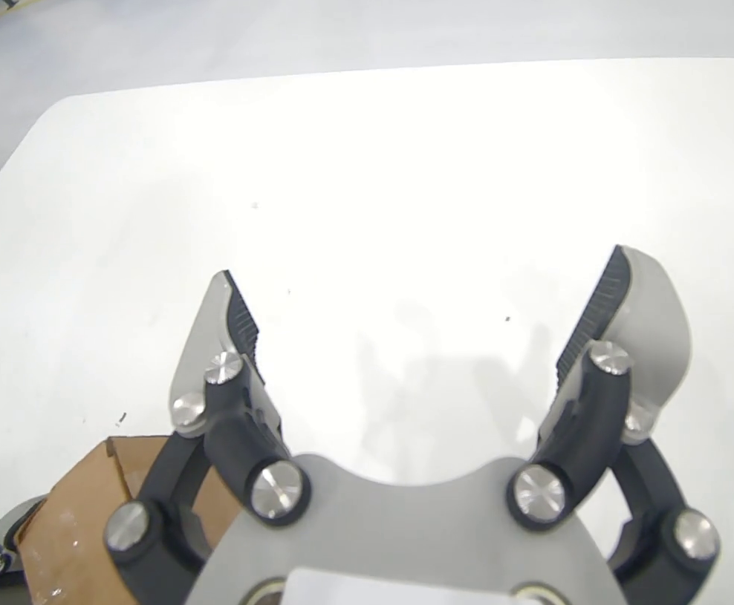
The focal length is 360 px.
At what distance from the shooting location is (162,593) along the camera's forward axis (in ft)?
0.213

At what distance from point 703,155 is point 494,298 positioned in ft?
0.632

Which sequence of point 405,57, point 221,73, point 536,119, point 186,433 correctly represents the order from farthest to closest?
point 221,73 > point 405,57 > point 536,119 > point 186,433

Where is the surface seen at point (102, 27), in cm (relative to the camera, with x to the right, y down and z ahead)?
(-195.6, -197.8, 237.2)

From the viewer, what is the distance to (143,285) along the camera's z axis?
357mm

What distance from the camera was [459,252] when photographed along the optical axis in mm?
263

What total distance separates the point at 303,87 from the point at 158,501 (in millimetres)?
422

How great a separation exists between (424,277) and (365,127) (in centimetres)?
17.6

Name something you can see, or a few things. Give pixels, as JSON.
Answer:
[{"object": "carton", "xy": [76, 506]}]

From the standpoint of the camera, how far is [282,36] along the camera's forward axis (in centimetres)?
161.4

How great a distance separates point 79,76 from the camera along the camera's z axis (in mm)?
2173

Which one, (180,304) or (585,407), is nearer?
(585,407)

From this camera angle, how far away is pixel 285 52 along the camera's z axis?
1.561 m

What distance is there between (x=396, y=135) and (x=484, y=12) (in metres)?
1.446

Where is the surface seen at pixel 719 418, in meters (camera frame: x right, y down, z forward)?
(0.197, 0.067, 0.183)

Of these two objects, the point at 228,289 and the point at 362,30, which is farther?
the point at 362,30

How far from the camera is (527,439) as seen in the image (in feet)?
0.700

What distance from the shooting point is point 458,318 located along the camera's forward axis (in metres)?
0.248
